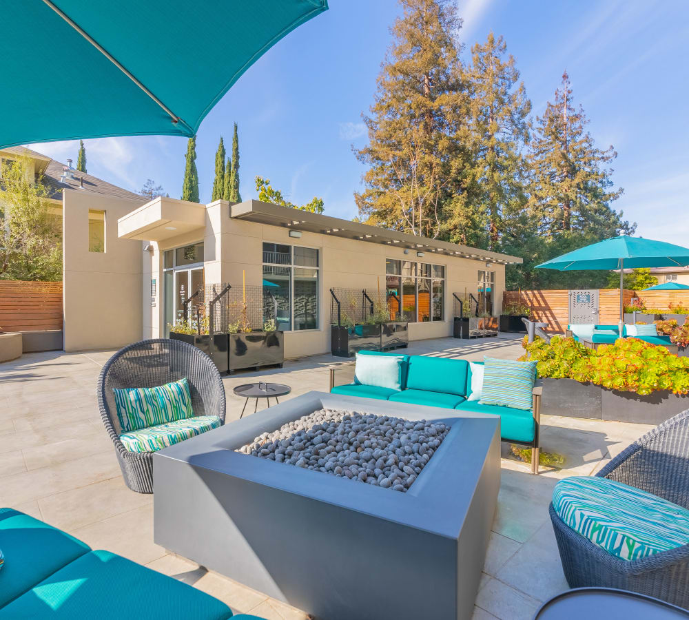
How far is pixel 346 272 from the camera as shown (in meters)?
9.92

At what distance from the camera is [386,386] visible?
4129 mm

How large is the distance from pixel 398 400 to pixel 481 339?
992cm

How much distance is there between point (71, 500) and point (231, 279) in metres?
5.57

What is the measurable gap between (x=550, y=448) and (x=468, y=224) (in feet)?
54.9

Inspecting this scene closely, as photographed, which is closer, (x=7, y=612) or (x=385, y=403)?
(x=7, y=612)

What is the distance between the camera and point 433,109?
18.9 metres

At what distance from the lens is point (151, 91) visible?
5.68 feet

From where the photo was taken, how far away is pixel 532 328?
8844 mm

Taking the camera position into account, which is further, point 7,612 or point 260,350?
point 260,350

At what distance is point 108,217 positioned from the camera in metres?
10.5

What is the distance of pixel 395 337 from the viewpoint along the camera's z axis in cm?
1024

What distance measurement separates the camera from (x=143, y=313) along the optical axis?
1112cm

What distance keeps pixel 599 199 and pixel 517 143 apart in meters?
6.64

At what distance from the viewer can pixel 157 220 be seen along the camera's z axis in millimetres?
7496

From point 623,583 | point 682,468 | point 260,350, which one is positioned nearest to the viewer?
point 623,583

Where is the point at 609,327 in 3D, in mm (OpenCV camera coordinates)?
(5985, 397, 8422)

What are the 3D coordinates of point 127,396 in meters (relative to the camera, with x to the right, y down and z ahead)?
(-1.67, 0.67, 2.88)

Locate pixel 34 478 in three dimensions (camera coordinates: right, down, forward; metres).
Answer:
(-2.35, 1.28, 2.83)

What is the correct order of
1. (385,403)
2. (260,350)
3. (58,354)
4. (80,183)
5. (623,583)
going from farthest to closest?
(80,183) → (58,354) → (260,350) → (385,403) → (623,583)

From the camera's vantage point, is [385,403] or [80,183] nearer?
[385,403]

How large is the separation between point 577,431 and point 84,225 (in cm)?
1173

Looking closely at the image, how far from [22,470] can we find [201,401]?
1440 millimetres
